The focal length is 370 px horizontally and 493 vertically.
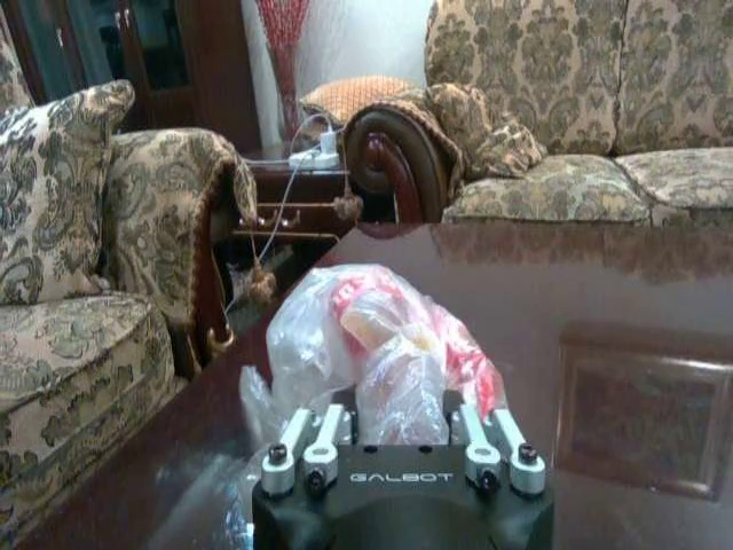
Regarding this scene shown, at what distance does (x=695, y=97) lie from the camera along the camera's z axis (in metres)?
1.24

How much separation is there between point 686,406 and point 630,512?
10.7 cm

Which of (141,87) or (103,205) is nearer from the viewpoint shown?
(103,205)

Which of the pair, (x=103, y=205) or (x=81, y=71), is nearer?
(x=103, y=205)

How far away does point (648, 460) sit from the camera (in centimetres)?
23.9

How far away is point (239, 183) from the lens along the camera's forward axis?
35.64 inches

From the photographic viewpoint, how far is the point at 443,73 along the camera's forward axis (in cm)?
153.5

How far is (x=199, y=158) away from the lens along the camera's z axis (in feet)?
2.69

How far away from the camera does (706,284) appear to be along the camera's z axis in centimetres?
40.8

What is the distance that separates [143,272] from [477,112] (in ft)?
3.29

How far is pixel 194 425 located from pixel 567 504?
28.0 centimetres

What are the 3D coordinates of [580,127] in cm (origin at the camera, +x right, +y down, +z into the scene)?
(78.7, -42.9, 137.7)

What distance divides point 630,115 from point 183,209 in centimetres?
147.3

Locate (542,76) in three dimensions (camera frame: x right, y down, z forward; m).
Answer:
(0.658, -0.585, 1.404)

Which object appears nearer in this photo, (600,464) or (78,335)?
(600,464)

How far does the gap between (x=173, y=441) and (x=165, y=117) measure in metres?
2.17

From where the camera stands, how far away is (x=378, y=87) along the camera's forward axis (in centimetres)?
159.7

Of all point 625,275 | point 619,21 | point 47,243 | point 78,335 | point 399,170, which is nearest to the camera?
point 625,275

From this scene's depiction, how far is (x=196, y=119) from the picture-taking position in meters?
1.98

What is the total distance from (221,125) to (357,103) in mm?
925

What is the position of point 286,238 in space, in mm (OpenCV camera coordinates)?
(-320, -122, 1435)

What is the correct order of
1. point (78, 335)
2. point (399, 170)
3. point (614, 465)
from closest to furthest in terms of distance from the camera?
point (614, 465), point (78, 335), point (399, 170)

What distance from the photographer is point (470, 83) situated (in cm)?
150.1
